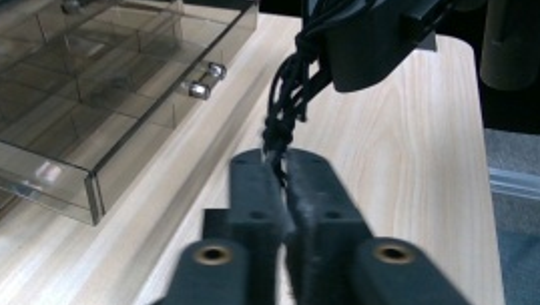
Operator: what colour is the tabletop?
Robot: The tabletop is a light wood colour.
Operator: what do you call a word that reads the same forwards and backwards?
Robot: It's called a palindrome.
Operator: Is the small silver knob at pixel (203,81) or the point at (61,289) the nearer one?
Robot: the point at (61,289)
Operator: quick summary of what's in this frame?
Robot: A black gripper is holding a bunch of black cords above a pale wood-look table, with a smoky see-through compartmented box on the left.
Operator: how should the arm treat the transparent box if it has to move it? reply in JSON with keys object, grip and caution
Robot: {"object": "smoky transparent box", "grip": "hold gently by the side walls with light, even force", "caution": "avoid scratching or knocking the clear panels"}
